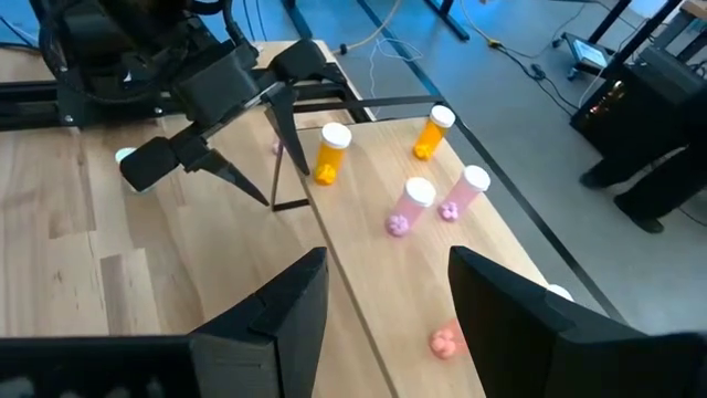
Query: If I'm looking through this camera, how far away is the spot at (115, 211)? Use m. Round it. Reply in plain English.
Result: That's 0.4 m.
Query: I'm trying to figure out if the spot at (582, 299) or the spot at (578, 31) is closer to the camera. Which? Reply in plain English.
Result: The spot at (582, 299) is in front.
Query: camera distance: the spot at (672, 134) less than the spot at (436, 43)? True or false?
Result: True.
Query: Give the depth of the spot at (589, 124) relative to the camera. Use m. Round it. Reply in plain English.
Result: The camera is 2.5 m from the spot at (589, 124).
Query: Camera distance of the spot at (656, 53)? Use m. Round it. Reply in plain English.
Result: Estimated at 2.3 m.
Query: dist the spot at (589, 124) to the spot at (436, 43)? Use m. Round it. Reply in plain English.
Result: Roughly 1.2 m.
